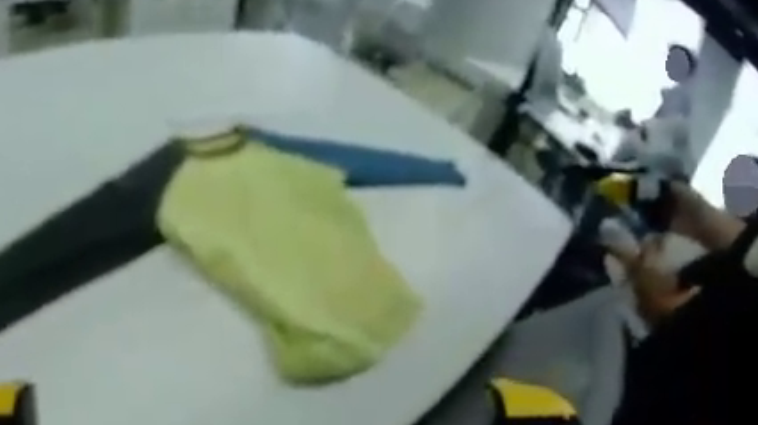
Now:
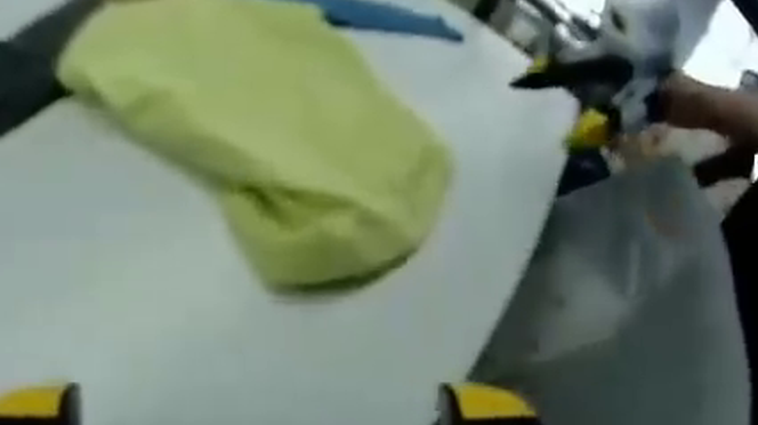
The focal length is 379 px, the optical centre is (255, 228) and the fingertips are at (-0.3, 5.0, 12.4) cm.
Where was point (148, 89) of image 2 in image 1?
[218, 247]
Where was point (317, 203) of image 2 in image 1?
[311, 336]
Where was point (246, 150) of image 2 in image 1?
[276, 300]
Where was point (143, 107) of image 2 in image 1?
[215, 262]
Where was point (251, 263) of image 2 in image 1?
[271, 367]
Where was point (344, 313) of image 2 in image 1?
[319, 401]
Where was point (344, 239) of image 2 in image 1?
[324, 358]
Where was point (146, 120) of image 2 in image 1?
[217, 272]
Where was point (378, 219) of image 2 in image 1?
[348, 347]
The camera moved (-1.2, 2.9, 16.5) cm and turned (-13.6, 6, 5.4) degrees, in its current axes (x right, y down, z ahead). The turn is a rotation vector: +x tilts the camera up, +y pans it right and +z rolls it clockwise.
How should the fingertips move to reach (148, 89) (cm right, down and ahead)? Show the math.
Match in image 1: (218, 247)
Lens distortion: too large to triangulate
Depth ≈ 25.7 cm
Right of the camera ≈ -7.9 cm
Down from the camera ≈ -10.2 cm
Offset = (right, down, depth) − fingertips = (-7.9, -10.2, 25.7) − (-0.3, 5.0, 12.4) = (-7.6, -15.2, 13.3) cm
Is that point where the fingertips would close? no
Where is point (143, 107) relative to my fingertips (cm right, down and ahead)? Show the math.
Match in image 1: (215, 262)
Lens distortion: too large to triangulate
Depth ≈ 24.4 cm
Right of the camera ≈ -7.8 cm
Down from the camera ≈ -8.3 cm
Offset = (right, down, depth) − fingertips = (-7.8, -8.3, 24.4) − (-0.3, 5.0, 12.4) = (-7.5, -13.3, 12.0) cm
Is that point where the fingertips would close? no
